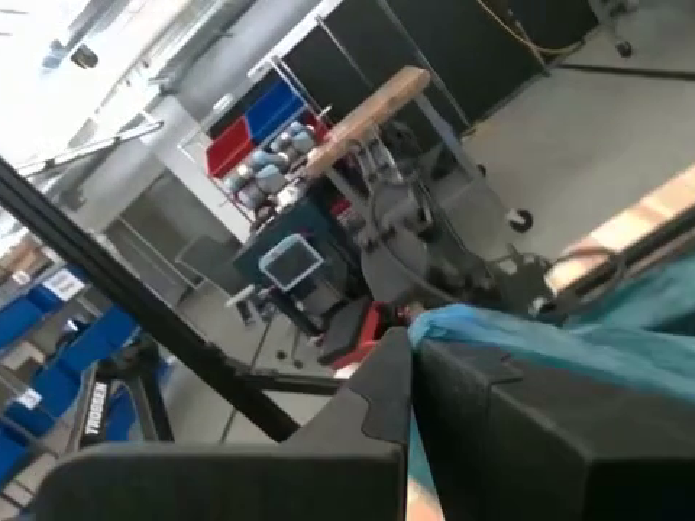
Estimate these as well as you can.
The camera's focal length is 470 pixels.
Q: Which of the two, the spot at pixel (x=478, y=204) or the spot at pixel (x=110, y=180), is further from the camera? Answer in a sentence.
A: As for the spot at pixel (x=478, y=204) and the spot at pixel (x=110, y=180), the farther away is the spot at pixel (x=110, y=180).
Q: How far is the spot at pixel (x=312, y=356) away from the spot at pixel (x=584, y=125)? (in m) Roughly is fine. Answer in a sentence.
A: The direct distance between the spot at pixel (x=312, y=356) and the spot at pixel (x=584, y=125) works out to 2.3 m.
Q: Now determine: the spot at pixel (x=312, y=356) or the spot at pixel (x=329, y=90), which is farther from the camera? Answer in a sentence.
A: Of the spot at pixel (x=312, y=356) and the spot at pixel (x=329, y=90), the camera is farther from the spot at pixel (x=329, y=90).
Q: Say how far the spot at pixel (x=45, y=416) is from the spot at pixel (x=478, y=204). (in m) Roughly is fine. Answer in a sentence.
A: The actual distance between the spot at pixel (x=45, y=416) and the spot at pixel (x=478, y=204) is close to 3.2 m.
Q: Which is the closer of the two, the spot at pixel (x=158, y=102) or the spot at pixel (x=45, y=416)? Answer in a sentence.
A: Between the spot at pixel (x=45, y=416) and the spot at pixel (x=158, y=102), the nearer to the camera turns out to be the spot at pixel (x=45, y=416).
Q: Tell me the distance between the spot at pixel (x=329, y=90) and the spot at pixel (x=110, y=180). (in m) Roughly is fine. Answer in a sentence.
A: The distance of the spot at pixel (x=329, y=90) from the spot at pixel (x=110, y=180) is about 2.4 m.
